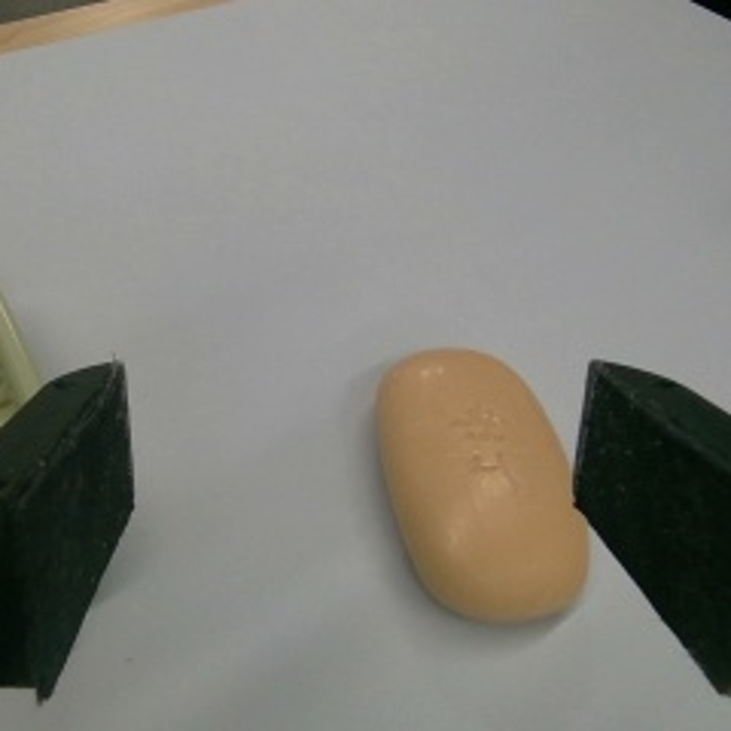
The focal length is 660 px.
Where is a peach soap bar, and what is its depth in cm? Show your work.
Position in the image: (479, 479)
Edges: (440, 349), (520, 624)
Apparent size = √((520 - 440)² + (624 - 349)²) = 286 px
Real size ≈ 8.9 cm
Depth = focal length × real size / apparent size = 660 × 8.9 / 286 = 20.5 cm
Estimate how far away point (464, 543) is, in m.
0.182
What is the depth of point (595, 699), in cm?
18.1
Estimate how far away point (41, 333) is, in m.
0.246
